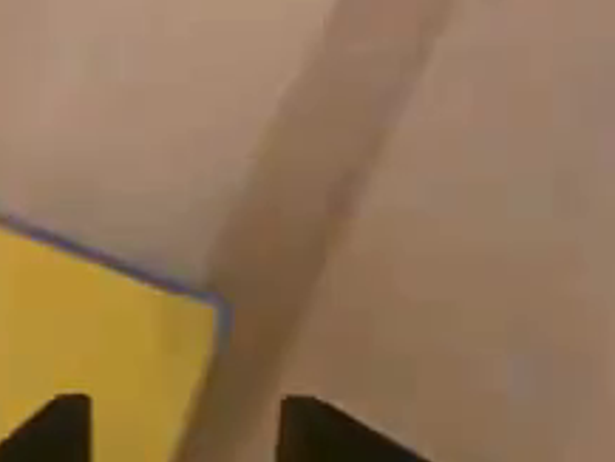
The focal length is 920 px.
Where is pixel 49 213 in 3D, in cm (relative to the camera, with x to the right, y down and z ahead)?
(-4.2, -0.3, 14.5)

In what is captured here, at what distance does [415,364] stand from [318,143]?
37 mm

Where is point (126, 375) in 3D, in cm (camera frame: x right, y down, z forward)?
(-2.8, 2.3, 14.1)

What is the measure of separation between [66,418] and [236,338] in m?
0.053

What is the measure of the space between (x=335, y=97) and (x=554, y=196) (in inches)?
1.41

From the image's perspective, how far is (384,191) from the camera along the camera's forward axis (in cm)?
14.8

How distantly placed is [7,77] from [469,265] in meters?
0.079

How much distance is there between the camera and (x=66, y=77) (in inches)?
5.79

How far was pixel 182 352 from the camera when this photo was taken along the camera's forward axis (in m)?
0.141

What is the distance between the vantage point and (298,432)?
0.344ft

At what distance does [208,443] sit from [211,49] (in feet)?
0.206

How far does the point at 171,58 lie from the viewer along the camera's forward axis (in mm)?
149

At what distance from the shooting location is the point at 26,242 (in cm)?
14.2

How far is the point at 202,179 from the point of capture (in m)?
0.147

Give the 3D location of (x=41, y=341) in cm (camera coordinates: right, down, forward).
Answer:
(-4.2, 1.8, 14.1)

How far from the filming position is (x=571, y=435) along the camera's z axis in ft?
0.480

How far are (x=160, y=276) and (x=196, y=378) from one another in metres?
0.017

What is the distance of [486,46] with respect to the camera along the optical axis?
0.152 metres
